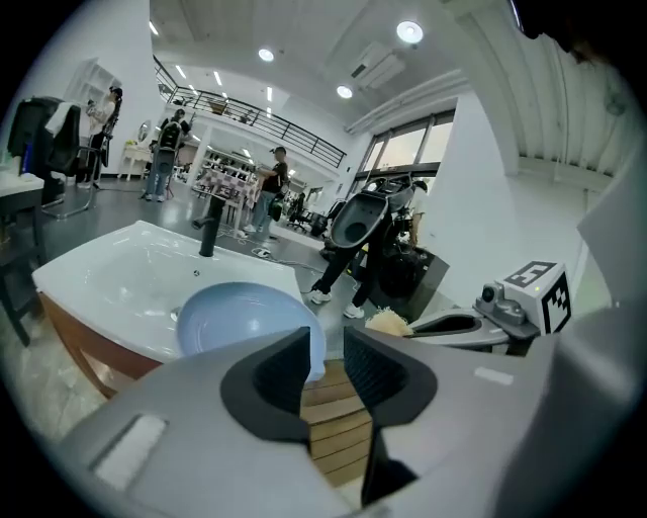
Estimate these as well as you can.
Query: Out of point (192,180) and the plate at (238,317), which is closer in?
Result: plate at (238,317)
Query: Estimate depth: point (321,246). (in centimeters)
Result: 349.9
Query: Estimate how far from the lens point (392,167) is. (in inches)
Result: 138.6
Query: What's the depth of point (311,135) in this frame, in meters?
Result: 4.646
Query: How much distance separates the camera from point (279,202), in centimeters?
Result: 229.6
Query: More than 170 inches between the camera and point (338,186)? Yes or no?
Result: yes
